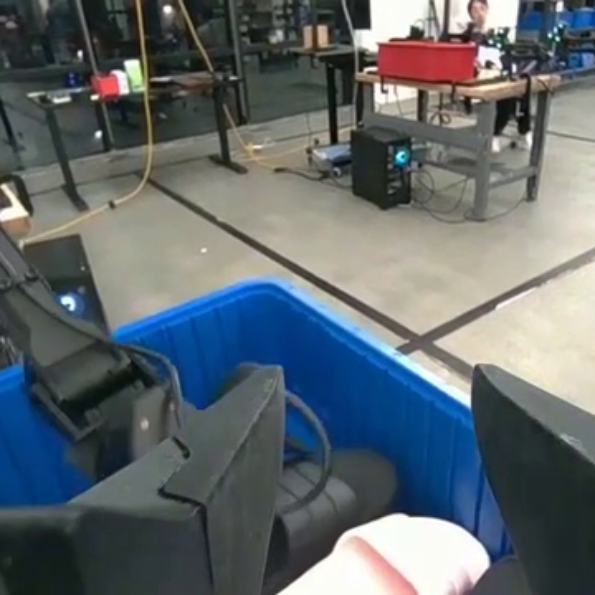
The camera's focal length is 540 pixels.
Q: What's the sideways correction so the jaws line up with the pink slide located at [405, 554]?
[a] 43 millimeters to the right [b] 43 millimeters to the left
A: a
Q: How far does the TCP still need to travel forward to reach the level of the pink slide located at [405, 554]?
[a] 242 millimeters [b] 136 millimeters
A: a
Q: Compute the up-down displacement of the pink slide located at [405, 554] from the gripper's pointing axis in the tool frame.
[a] 298 millimeters up [b] 298 millimeters down
A: b
